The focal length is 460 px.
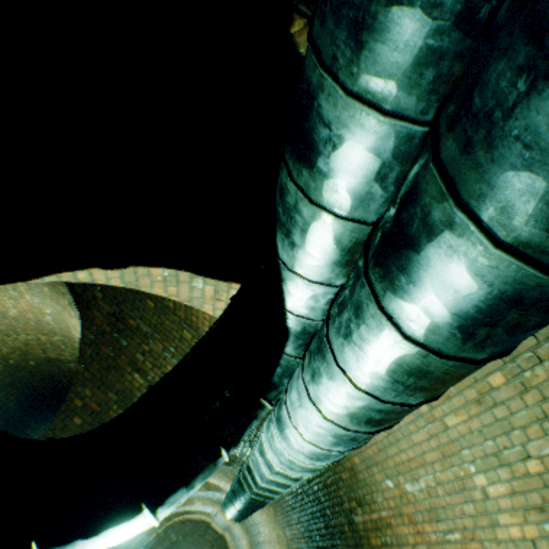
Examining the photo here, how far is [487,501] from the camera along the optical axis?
3001 millimetres

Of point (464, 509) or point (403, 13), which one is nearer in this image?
point (403, 13)

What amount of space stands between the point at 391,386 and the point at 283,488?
3.08 m

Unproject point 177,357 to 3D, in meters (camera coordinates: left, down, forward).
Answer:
(1.25, 1.13, 6.28)

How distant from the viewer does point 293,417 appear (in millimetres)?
2644

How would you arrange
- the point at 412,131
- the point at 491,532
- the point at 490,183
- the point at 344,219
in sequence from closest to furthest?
the point at 490,183
the point at 412,131
the point at 344,219
the point at 491,532

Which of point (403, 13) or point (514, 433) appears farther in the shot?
point (514, 433)

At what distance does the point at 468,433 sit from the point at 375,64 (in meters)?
2.64

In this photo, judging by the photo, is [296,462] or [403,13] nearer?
[403,13]

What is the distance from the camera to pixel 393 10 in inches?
48.5

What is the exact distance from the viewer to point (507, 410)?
103 inches

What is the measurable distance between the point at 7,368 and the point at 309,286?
13.3 m

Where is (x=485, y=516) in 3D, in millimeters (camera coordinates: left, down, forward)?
(-1541, 1766, 3028)

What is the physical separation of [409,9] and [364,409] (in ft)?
4.74

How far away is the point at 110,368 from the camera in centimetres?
675

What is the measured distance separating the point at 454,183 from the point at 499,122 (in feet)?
0.56

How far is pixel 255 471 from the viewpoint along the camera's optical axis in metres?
4.37

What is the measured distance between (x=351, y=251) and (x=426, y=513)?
3.08 metres

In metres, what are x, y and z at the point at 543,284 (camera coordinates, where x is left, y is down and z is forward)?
(-0.62, 0.02, 1.00)

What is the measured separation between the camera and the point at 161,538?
2707 centimetres

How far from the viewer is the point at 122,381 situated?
6.69 m

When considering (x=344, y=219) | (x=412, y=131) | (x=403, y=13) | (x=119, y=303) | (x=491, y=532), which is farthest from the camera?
(x=119, y=303)

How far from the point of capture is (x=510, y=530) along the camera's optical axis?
2784 mm
